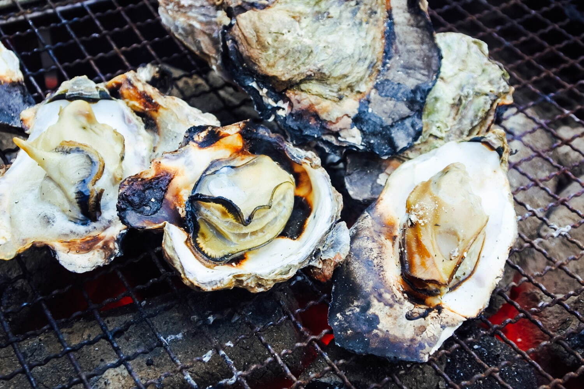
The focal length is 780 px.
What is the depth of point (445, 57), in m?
0.39
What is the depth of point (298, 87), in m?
0.37
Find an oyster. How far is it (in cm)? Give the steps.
Position in the image: (427, 252)
Opposite edges: (362, 353), (502, 131)
Apparent span = √((502 − 362)² + (353 − 131)²) = 262 px
Actual span ≈ 11.5 cm
Depth = focal length × actual span ÷ apparent span = 780 × 11.5 ÷ 262 = 34.2 cm
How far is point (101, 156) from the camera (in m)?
0.36
